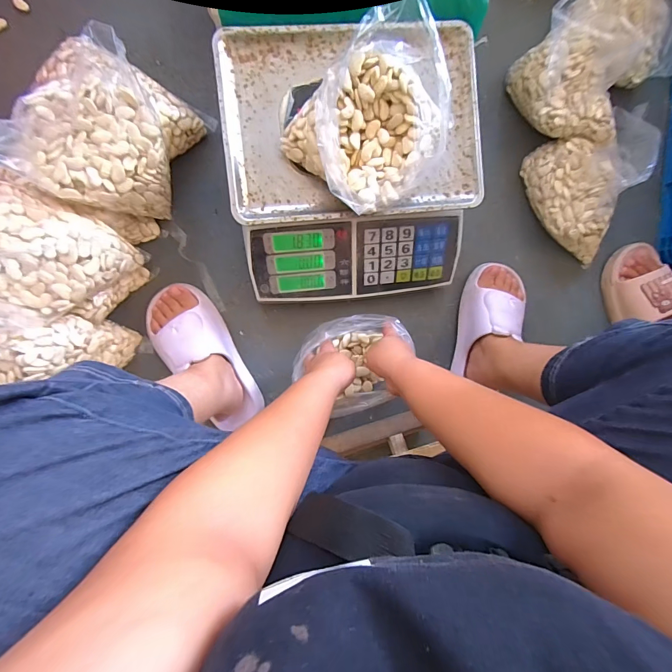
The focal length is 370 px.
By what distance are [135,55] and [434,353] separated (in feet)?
2.18

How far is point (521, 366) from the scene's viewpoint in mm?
506

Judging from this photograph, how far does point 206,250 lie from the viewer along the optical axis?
1.874 feet

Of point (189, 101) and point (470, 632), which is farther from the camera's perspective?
point (189, 101)

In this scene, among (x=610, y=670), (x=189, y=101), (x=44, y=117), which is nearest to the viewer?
(x=610, y=670)

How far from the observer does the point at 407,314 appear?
25.10 inches

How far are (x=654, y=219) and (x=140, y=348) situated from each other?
0.91 meters

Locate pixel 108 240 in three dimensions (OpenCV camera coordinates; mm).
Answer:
(-295, -124, 484)

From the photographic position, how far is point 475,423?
31.6cm

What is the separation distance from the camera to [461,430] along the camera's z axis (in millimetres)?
325

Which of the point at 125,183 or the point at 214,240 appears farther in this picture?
the point at 214,240

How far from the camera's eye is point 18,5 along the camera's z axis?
536 millimetres

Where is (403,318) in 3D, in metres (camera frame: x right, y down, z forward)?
(0.116, -0.031, 0.638)

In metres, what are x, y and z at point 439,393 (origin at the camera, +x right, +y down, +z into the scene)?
(0.099, 0.054, 0.355)

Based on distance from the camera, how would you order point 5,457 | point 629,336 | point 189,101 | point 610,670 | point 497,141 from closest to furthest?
point 610,670 < point 5,457 < point 629,336 < point 189,101 < point 497,141

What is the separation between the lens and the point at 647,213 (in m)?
0.68

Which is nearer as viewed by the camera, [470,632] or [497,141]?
[470,632]

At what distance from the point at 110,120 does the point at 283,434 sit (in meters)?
0.45

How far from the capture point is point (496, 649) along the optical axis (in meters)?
0.12

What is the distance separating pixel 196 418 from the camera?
45.2 cm

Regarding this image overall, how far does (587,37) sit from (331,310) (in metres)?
0.57

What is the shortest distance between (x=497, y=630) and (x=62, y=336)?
528 millimetres

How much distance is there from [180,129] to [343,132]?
261mm
